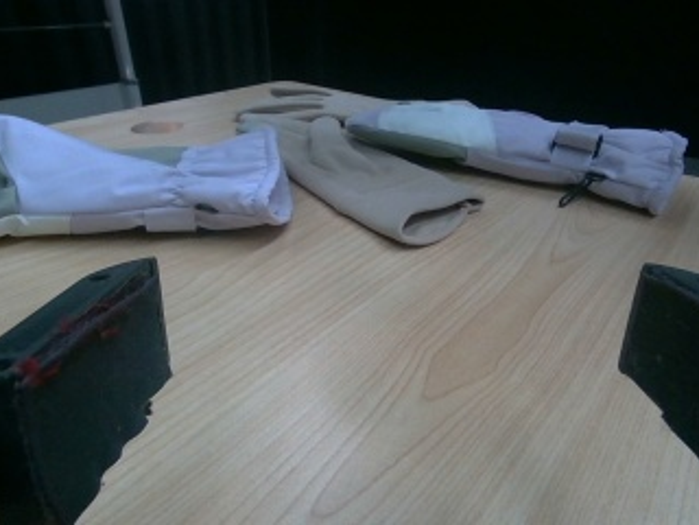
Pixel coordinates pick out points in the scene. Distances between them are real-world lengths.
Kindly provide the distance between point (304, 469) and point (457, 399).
6.1 centimetres or so.
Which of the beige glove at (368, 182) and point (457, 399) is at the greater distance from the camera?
That's the beige glove at (368, 182).
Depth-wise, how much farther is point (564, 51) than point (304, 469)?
Estimated 39.8 centimetres.
